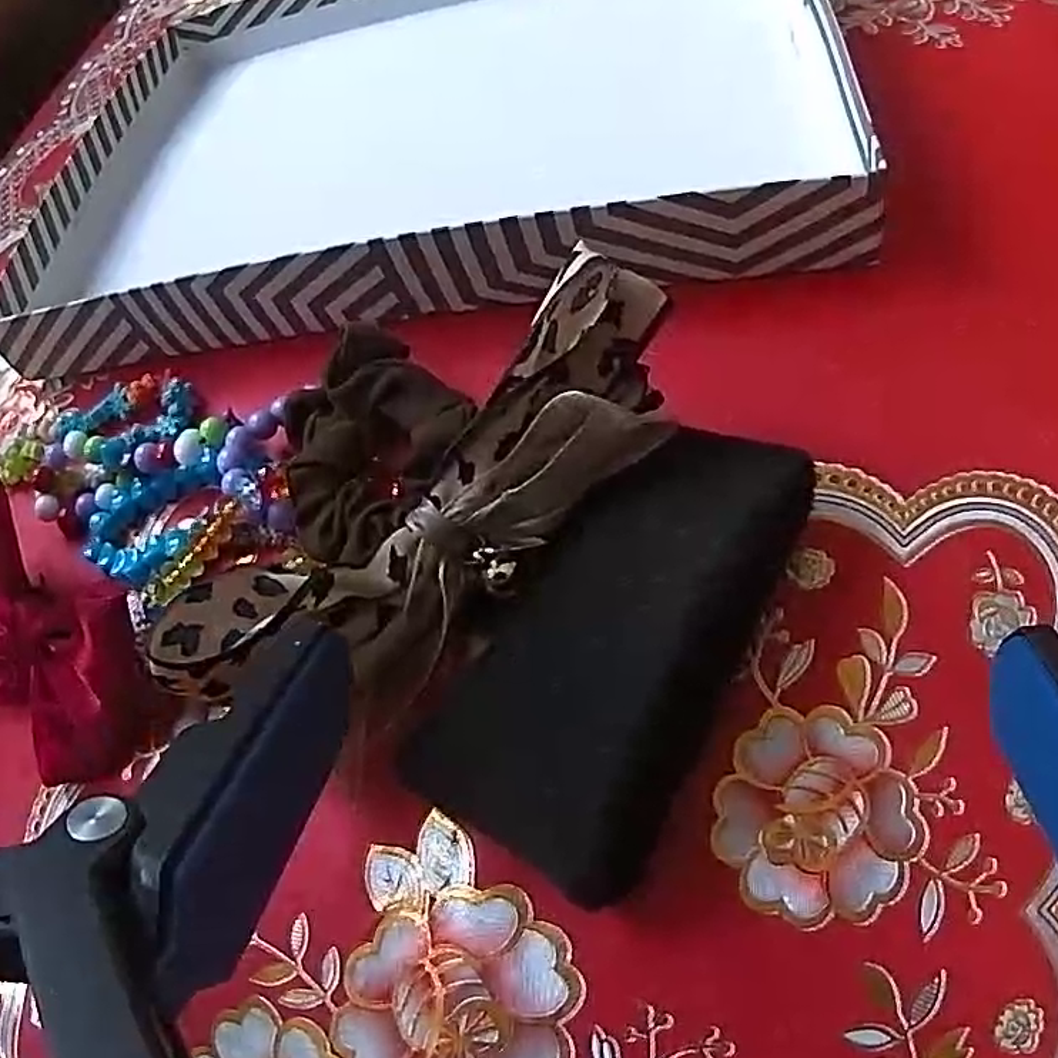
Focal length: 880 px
Q1. From this vantage point, how far off is the black pouch? No need to be exact.
A1. Roughly 161mm

Q2. What width must the gripper clear to close on the black pouch? No need to be exact.
A2. Roughly 51mm

Q3. Looking at this photo, what's the depth of the striped box? No need to be exact.
A3. Roughly 245mm

Q4. How far off is the striped tray from whoever took this picture? No need to be exact.
A4. Roughly 329mm

